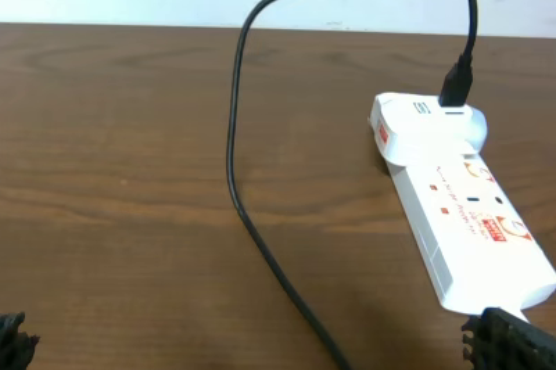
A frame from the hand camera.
1. Starting at the white adapter in the picture, would you move down or up to reach the black plug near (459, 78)?
up
2. Which side should the gripper move toward to increase its distance from the white adapter?
left
3. Direction to move the black plug so it's aligned with the gripper (right/left, image frame)?
left
